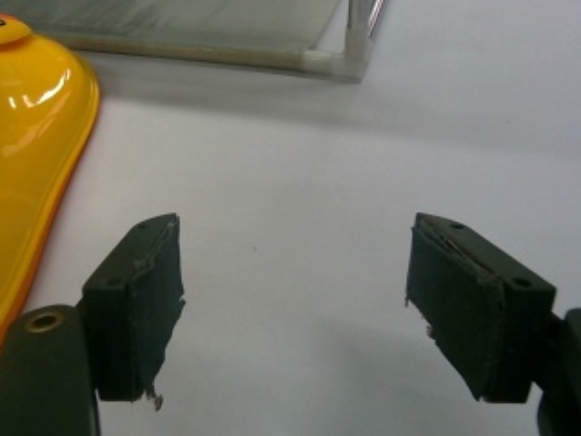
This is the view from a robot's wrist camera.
Tell me how far it is between the surface at (204,44) and the surface at (115,280). -> 20.4 cm
The surface at (98,311) to the surface at (496,193), how far? -> 15.6 cm
Please identify which of the surface at (204,44) and the surface at (98,311) is nearest the camera. -> the surface at (98,311)
What is the distance between the surface at (211,386) and the surface at (28,224), measured point to point? -> 10.4 cm
From this vantage point, how far off is the surface at (211,386)? -> 12.5 cm
How much farther off is the surface at (28,224) than the surface at (115,280)? -> 8.9 cm
